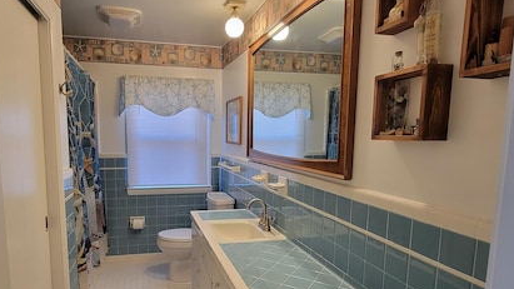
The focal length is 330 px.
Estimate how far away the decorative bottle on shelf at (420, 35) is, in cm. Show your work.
Opposite edges: (419, 14), (419, 63)
True size ≈ 15.2 cm
Size in the image = 63 − 14 = 49 px
Distance from the camera = focal length × true size ÷ size in the image = 330 × 15.2 ÷ 49 = 102.4 cm
